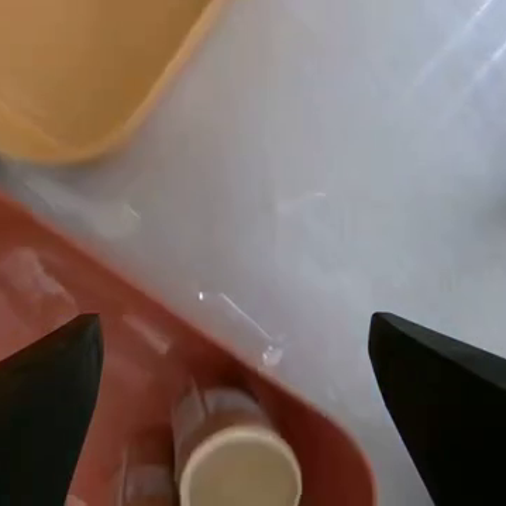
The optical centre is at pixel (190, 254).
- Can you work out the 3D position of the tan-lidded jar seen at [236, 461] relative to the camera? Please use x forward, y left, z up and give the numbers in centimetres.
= [22.3, -2.0, -10.1]
